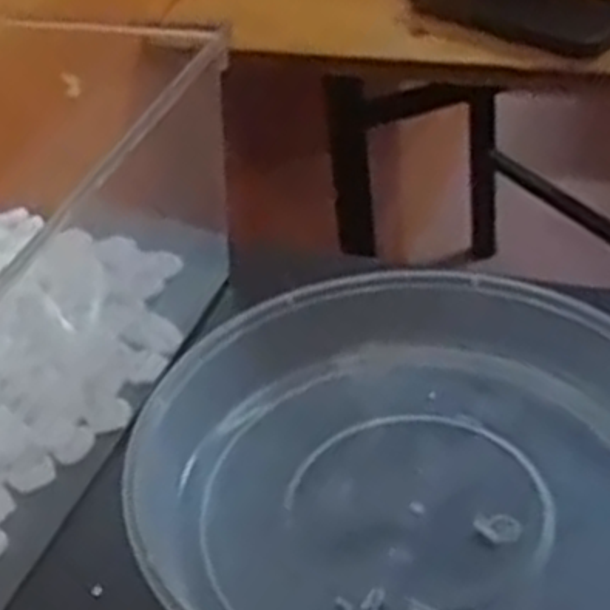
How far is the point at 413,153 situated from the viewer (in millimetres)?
1800

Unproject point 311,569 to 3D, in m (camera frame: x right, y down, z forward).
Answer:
(0.002, 0.108, 0.484)

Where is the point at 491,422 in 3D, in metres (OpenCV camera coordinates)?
(0.084, 0.053, 0.546)

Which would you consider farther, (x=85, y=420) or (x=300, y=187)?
(x=300, y=187)

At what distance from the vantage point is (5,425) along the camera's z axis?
0.551 meters

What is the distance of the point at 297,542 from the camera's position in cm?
49.5

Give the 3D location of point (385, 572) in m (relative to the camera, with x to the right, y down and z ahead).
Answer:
(0.032, 0.108, 0.484)

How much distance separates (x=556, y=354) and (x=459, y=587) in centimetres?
13.3

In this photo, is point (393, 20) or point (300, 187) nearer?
point (393, 20)

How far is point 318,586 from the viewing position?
47.9 cm

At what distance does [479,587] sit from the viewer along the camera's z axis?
1.560 feet

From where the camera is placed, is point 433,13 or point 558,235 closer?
point 433,13

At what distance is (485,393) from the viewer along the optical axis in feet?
1.831

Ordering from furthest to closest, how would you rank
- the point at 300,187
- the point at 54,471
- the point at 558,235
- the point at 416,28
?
the point at 558,235
the point at 300,187
the point at 416,28
the point at 54,471

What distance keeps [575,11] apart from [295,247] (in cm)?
54.0

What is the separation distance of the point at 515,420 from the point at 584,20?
1.560 feet

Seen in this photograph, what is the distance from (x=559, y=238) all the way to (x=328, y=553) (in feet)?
4.654

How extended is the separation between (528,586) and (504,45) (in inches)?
18.89

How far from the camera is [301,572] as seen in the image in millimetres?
483

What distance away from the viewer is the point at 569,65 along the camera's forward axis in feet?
2.711

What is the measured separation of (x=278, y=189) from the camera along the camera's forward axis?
4.359 ft

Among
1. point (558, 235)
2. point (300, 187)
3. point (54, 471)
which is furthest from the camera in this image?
point (558, 235)

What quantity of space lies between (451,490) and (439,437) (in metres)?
0.033
